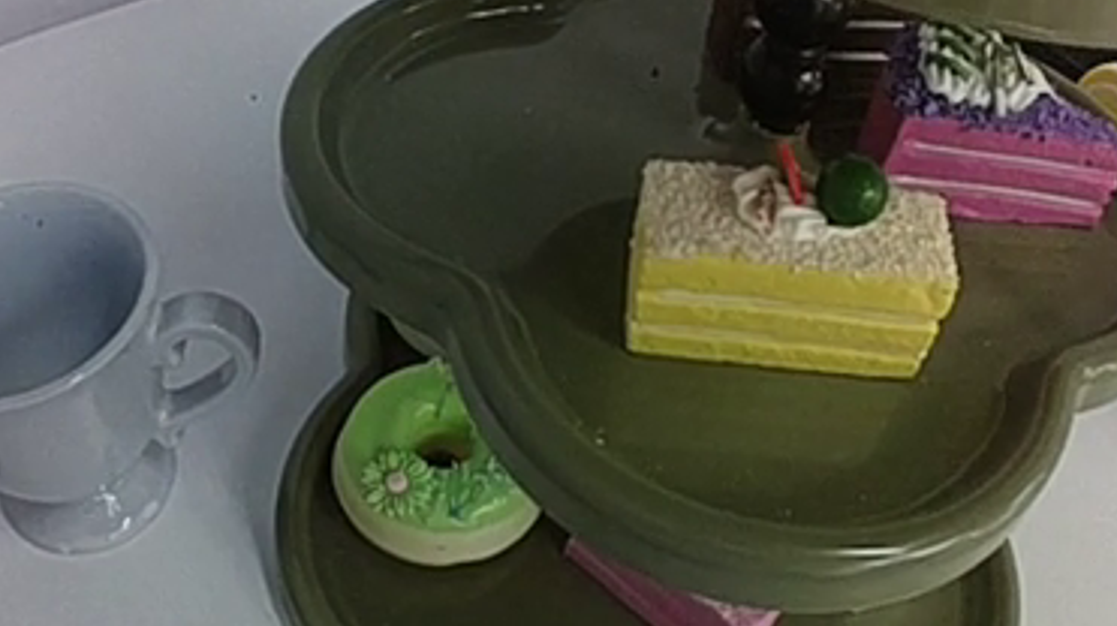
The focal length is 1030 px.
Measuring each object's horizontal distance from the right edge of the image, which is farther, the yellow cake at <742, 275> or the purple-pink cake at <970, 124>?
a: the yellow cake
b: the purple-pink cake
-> a
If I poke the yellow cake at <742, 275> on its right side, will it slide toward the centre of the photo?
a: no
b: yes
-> b
